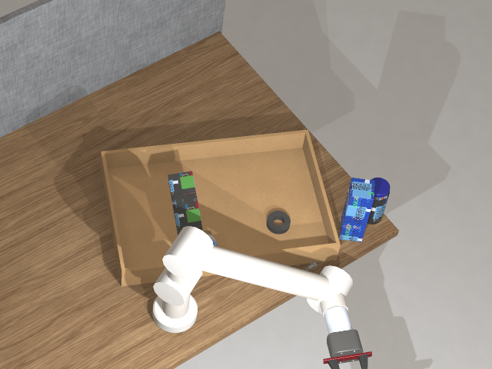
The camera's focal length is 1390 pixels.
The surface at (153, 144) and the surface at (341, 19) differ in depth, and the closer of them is the surface at (153, 144).
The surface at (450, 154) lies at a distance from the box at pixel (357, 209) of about 4ft.
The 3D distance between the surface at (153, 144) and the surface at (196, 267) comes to 2ft.
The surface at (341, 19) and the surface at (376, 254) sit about 3ft from each other.
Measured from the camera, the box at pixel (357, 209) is 12ft away.
